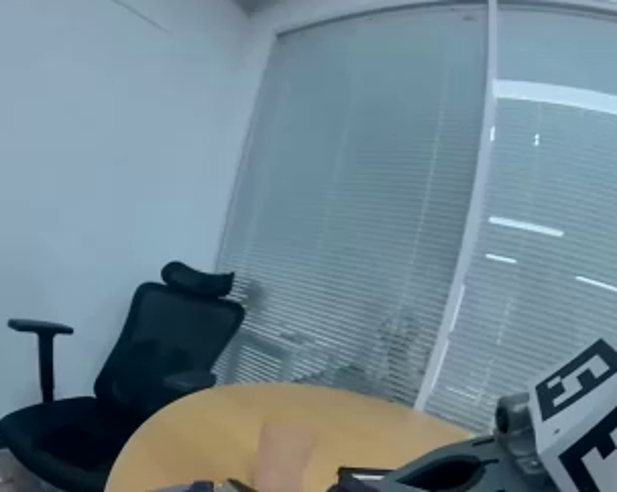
the depth at point (251, 143)?
(A) 261.2cm (B) 156.9cm (C) 434.7cm (D) 94.3cm
B
Tell me the distance from the viewpoint to point (204, 326).
(A) 52.9cm (B) 114.6cm
B
What distance separates point (308, 425) from the camera?
(A) 58.2cm (B) 28.6cm
A
Find the depth of point (520, 490).
(A) 22.4cm (B) 11.8cm (C) 80.6cm (D) 42.5cm
B
Measure point (308, 425) to point (310, 295), straight line.
(A) 67.1cm (B) 125.9cm
A
